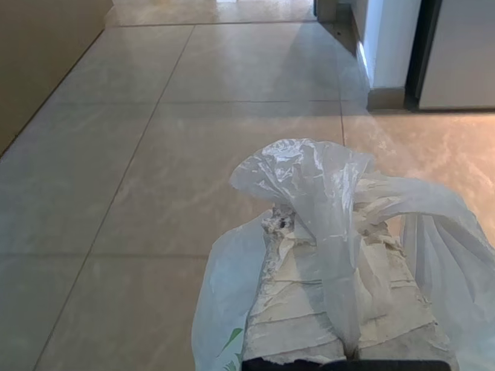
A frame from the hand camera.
Tell which is farther away: pixel (126, 115) or pixel (19, 218).
Answer: pixel (126, 115)
Which one's further back, pixel (103, 210) or pixel (2, 349)?
Answer: pixel (103, 210)
Pixel (484, 171) nearer to the lens than pixel (19, 150)? Answer yes or no.
Answer: yes
Give me the range from the camera to pixel (482, 181). [cm]
Answer: 97.9 centimetres
Estimate the true distance between pixel (2, 349) and pixel (103, 210). [cm]
Answer: 37.5 centimetres
Please determine how far apart pixel (484, 171) and pixel (19, 150) are. [cm]
Answer: 137.9 centimetres
